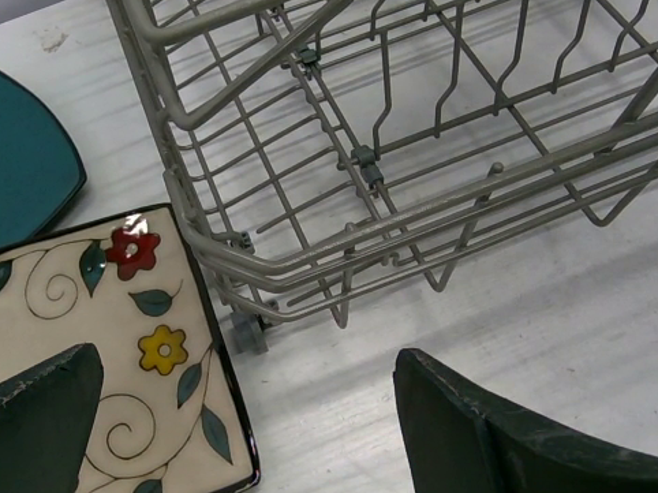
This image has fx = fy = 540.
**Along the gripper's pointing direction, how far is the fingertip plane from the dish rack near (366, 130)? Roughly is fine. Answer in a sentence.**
To be level with the dish rack near (366, 130), the gripper must still advance 27 cm.

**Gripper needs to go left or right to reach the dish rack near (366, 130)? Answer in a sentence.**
Aligning the TCP with the dish rack near (366, 130) requires a shift to the right.

